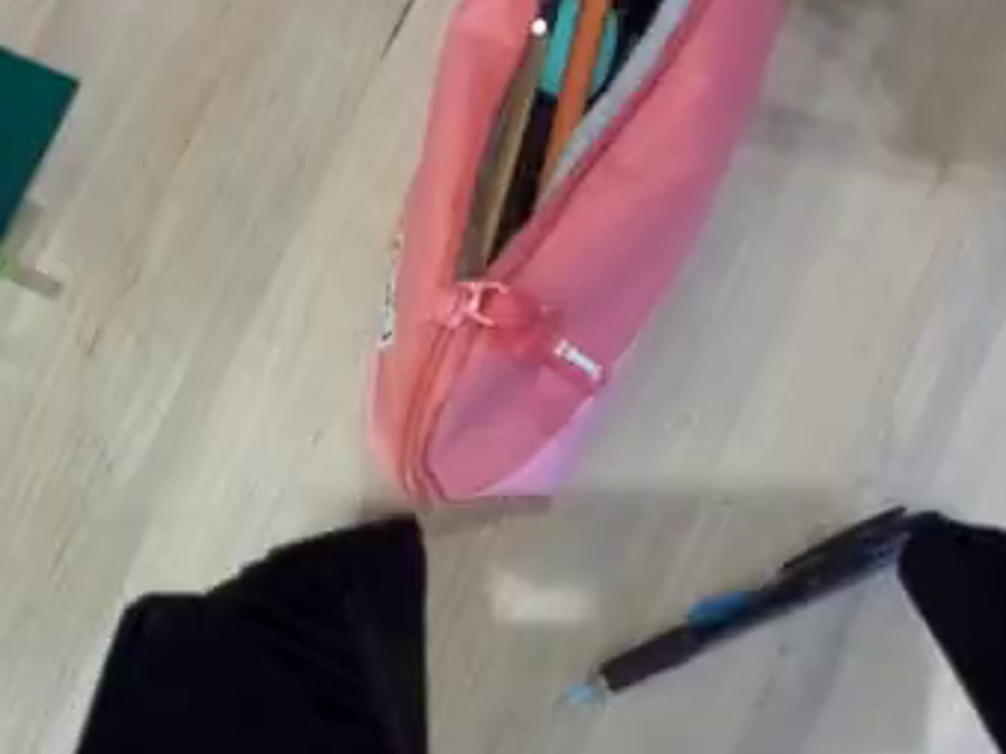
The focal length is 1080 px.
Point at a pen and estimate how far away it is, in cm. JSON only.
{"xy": [859, 550], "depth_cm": 37.2}
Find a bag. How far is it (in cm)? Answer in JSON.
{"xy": [508, 336], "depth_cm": 32.9}
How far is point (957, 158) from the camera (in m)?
0.39
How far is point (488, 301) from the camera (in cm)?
32.0
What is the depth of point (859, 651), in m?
0.38
